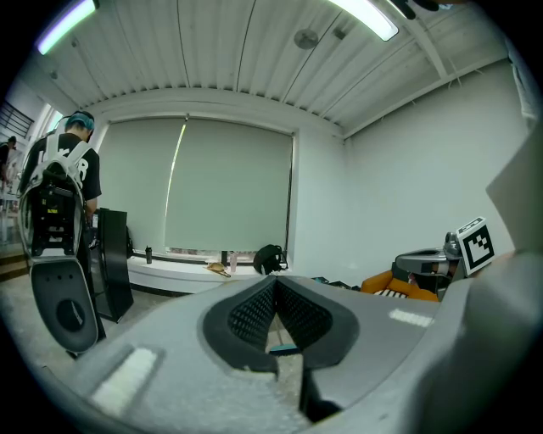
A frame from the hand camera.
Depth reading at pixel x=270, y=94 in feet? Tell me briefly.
About 4.9 ft from the camera.
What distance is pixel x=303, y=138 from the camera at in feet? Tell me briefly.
6.0 ft.
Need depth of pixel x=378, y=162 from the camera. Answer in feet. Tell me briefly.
I'd estimate 5.0 ft.
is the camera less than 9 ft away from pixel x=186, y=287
yes
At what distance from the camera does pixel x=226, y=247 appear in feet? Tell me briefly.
It's 5.4 ft away.
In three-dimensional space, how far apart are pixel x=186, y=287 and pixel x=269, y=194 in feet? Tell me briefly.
About 5.5 ft apart.
